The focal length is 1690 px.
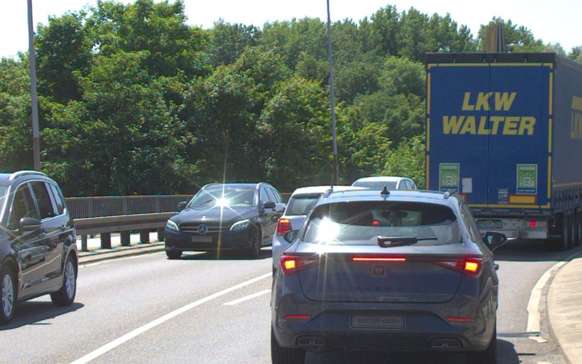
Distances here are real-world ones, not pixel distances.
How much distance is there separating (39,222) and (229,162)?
42.7 metres

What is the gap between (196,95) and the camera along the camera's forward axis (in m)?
64.2

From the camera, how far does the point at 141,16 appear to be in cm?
6613

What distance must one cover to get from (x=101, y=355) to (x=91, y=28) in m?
50.4

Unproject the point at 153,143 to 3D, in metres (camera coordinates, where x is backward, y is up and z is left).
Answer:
(-62.61, 1.41, 5.11)

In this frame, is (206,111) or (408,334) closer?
(408,334)

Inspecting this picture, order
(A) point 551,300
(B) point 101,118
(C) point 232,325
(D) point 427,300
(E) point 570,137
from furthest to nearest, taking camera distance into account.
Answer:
(B) point 101,118 > (E) point 570,137 > (A) point 551,300 > (C) point 232,325 > (D) point 427,300

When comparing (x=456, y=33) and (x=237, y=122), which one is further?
(x=237, y=122)

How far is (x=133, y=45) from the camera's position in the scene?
65525 mm

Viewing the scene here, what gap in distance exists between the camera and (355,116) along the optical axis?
66638 mm

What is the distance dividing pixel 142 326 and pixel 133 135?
44.5 metres

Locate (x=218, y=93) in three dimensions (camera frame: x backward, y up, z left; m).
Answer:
(-62.31, 3.25, 2.68)

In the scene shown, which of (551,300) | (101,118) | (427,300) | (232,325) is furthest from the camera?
(101,118)

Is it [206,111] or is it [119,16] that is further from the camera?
[119,16]

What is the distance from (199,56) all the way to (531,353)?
5298cm

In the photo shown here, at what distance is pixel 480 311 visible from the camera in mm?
12045

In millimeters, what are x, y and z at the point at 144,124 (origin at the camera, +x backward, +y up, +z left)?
(-60119, 2036, 5214)

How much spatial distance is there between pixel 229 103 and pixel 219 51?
722 cm

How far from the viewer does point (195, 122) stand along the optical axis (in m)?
62.2

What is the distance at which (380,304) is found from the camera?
11.9 metres

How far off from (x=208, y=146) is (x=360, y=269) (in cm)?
4962

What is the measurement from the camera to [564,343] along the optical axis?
1567cm

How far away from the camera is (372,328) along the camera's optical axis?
12.0m
